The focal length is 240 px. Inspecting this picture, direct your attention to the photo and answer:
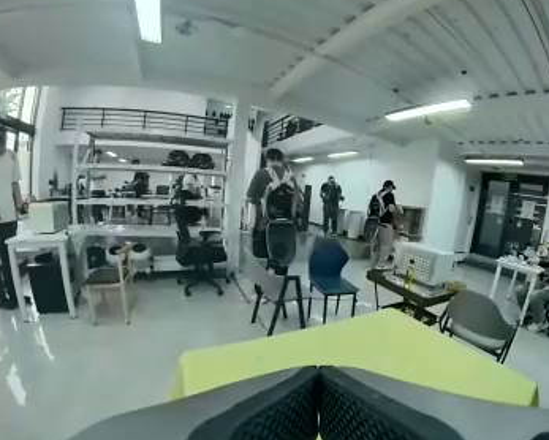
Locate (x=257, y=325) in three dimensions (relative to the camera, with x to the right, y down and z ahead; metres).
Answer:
(-0.220, 1.167, 2.551)

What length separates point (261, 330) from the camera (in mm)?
2456

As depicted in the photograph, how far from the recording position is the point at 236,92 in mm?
4307

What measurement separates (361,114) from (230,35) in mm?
3460

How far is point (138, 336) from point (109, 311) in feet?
2.41

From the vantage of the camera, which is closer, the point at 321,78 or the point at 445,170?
the point at 321,78

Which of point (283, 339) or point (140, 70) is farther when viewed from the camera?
point (140, 70)

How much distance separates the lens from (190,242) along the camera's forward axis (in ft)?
11.63

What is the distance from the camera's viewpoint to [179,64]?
3.66m

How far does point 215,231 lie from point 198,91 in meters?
2.51

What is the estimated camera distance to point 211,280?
348.6 cm

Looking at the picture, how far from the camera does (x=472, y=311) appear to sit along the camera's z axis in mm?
1295

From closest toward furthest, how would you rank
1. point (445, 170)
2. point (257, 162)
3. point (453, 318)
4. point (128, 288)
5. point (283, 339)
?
point (283, 339), point (453, 318), point (128, 288), point (445, 170), point (257, 162)

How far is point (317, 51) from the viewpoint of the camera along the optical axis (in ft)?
9.42

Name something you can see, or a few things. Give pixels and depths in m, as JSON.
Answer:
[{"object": "cloth", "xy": [363, 348], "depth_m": 0.702}]

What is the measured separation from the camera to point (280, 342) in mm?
745

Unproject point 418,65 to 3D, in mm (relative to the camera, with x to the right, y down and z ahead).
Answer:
(1888, -2230, 2733)

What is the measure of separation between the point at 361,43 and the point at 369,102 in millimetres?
1947
